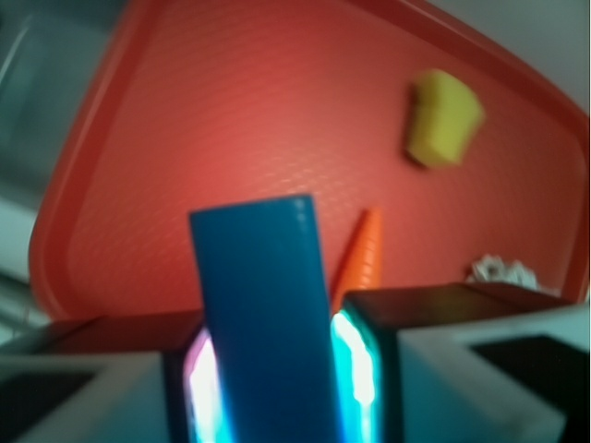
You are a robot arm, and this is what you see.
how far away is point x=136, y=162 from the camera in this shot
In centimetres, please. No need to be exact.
19 centimetres
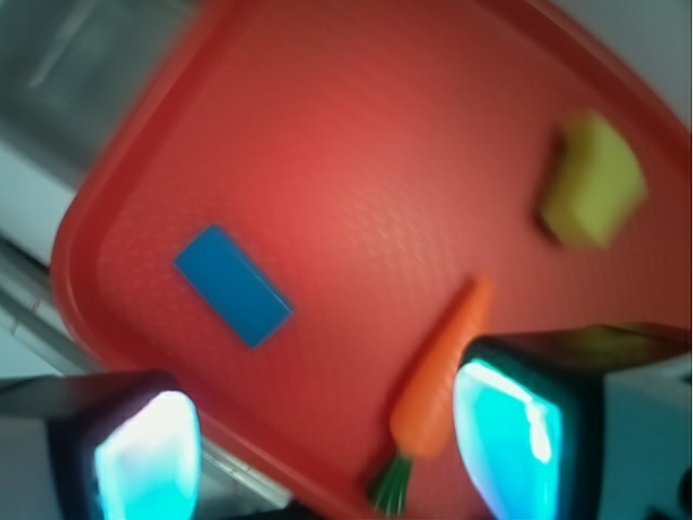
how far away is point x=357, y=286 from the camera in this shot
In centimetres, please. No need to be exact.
18 centimetres
